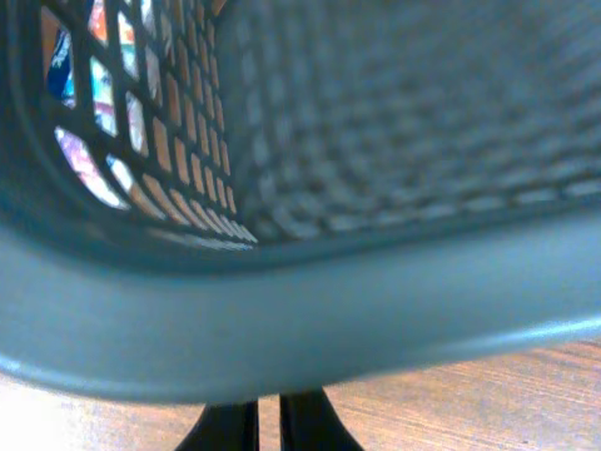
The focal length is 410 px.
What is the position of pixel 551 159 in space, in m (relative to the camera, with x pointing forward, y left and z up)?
(0.316, -0.191, 0.050)

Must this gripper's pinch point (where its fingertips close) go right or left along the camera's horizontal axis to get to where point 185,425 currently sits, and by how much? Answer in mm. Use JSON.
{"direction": "left", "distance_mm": 83}

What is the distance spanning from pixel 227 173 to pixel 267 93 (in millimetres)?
75

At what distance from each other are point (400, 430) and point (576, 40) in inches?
13.29

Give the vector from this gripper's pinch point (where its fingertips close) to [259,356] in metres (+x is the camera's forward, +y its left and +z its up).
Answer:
(-0.044, 0.000, 0.017)

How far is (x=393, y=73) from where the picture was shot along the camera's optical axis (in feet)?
1.086

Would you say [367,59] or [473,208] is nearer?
[473,208]

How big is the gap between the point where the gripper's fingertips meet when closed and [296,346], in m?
0.047

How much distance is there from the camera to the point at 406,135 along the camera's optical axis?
1.053 feet

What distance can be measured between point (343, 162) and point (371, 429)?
8.00 inches

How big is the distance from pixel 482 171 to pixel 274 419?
0.247 meters

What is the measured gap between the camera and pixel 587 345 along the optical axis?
316mm

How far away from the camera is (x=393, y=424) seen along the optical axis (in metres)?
0.307

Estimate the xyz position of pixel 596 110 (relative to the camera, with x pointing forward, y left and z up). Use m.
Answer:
(0.323, -0.230, 0.089)

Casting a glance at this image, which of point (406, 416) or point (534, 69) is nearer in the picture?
point (406, 416)

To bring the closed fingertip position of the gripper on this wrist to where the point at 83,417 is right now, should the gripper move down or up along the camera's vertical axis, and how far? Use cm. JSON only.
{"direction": "down", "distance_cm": 11.7}

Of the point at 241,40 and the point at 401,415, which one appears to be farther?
the point at 241,40

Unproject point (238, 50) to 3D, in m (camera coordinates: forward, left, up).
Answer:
(0.335, 0.052, 0.145)

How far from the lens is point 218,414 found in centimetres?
6.6

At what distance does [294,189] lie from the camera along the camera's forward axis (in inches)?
12.36

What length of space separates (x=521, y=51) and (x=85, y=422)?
455 millimetres

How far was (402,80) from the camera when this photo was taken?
0.330 m

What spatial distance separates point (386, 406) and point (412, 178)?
174 mm

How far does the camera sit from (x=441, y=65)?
33.2 centimetres

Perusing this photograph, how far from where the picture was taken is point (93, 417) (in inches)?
12.19
